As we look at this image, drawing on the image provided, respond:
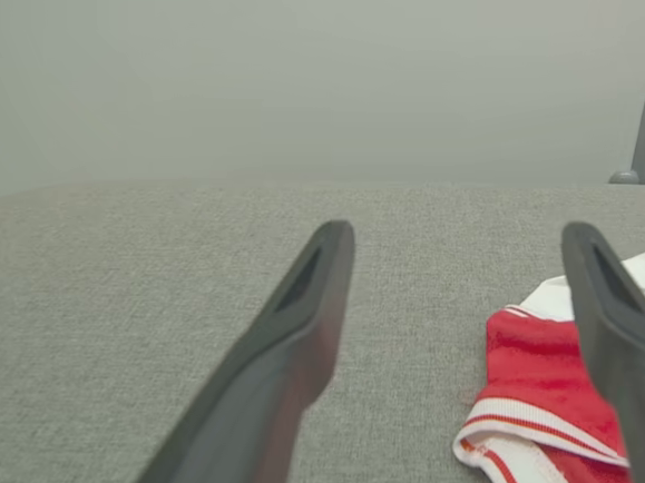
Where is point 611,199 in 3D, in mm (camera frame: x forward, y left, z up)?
(359, -205, 29)

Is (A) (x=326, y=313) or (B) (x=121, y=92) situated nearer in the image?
(A) (x=326, y=313)

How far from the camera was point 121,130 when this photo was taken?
2.543ft

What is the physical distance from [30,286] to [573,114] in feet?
1.838

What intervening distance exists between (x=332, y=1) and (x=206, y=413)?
2.024ft

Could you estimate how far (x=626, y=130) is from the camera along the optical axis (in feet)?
2.007

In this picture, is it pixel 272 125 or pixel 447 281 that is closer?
pixel 447 281

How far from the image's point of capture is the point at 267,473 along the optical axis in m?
0.072

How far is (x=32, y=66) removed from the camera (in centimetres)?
75.2

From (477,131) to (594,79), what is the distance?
157 mm

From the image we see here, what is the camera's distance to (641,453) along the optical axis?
0.206 feet

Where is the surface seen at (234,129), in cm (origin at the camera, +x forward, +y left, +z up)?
(73.8, 10.6, 14.2)

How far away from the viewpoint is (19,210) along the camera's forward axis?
1.473ft

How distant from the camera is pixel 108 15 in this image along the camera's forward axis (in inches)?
27.22

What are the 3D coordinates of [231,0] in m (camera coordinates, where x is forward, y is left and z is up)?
(0.646, 0.100, 0.272)

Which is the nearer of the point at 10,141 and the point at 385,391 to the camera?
the point at 385,391

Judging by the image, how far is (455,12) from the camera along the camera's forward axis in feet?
1.936

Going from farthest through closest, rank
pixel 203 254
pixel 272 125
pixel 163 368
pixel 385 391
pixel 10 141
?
pixel 10 141 → pixel 272 125 → pixel 203 254 → pixel 163 368 → pixel 385 391

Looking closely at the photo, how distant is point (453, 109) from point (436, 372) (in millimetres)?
480

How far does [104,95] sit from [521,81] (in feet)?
1.685

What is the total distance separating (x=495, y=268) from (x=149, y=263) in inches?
7.71

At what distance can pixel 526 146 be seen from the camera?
2.149ft

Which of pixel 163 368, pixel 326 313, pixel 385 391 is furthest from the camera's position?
pixel 163 368
